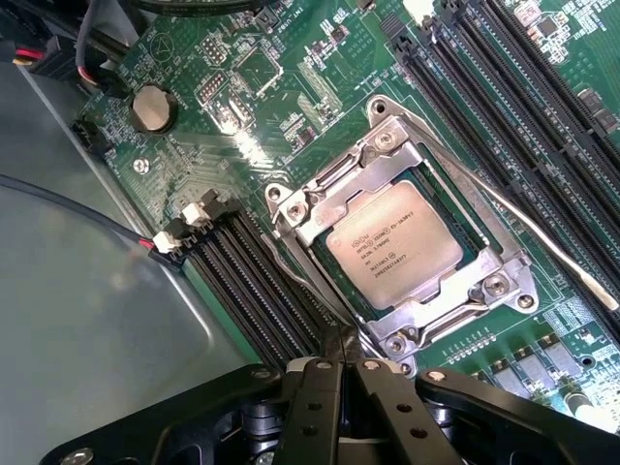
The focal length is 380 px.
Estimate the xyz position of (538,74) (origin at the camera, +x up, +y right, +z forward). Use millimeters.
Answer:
(56, 79, 130)

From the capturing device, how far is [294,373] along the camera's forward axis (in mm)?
116

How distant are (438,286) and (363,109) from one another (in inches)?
2.98

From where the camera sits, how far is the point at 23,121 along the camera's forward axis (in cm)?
16.7

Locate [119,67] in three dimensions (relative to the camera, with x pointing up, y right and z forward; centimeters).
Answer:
(8.1, -9.0, 18.0)

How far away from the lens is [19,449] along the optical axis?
9.9cm

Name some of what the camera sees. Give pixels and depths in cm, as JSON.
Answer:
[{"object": "thin metal lever", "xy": [541, 235], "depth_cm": 13.7}, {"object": "round coin cell battery", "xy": [151, 108], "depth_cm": 17.3}, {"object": "cpu", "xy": [392, 247], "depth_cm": 15.0}, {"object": "green motherboard", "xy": [243, 127], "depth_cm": 16.7}]

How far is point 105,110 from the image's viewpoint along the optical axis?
18.6cm

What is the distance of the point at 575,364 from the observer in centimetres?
14.3

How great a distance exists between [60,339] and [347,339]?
0.10m

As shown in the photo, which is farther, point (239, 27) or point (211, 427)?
point (239, 27)

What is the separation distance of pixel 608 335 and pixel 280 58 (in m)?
0.17

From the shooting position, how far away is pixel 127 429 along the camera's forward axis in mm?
79

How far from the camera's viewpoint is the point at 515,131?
0.443ft

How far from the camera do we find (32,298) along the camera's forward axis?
4.88 inches

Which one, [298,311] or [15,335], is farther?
[298,311]

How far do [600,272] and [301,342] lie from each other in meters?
0.12

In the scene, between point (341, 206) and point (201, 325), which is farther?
point (201, 325)
